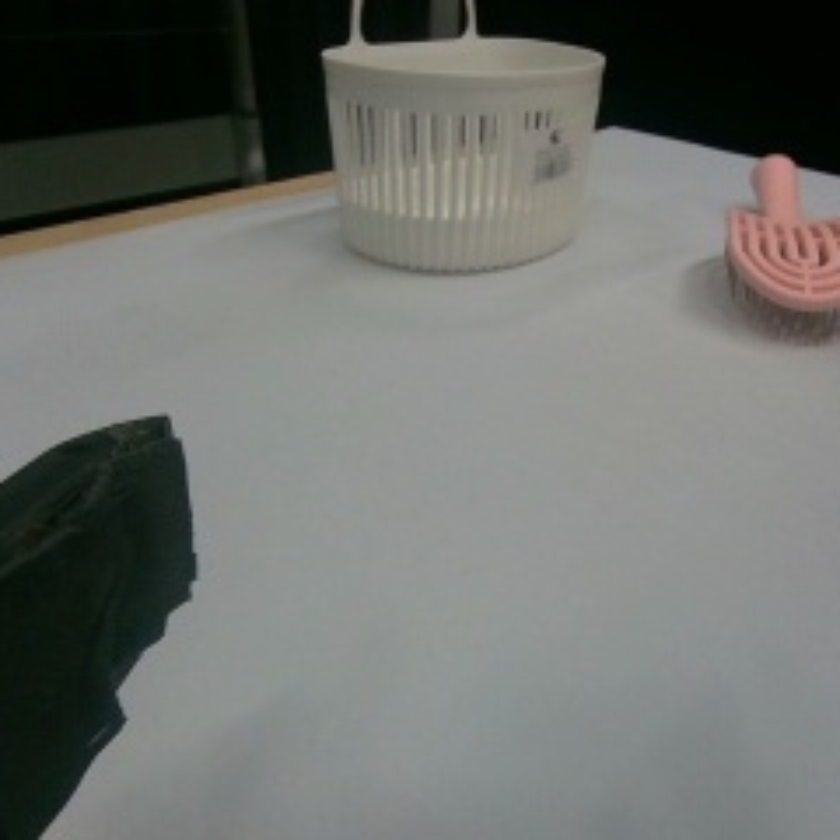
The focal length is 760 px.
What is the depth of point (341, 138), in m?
0.395
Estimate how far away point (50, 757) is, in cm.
6.6
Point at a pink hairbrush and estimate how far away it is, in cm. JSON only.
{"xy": [803, 264], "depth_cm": 36.4}
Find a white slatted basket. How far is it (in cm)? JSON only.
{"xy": [460, 148], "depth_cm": 37.1}
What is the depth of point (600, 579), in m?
0.222
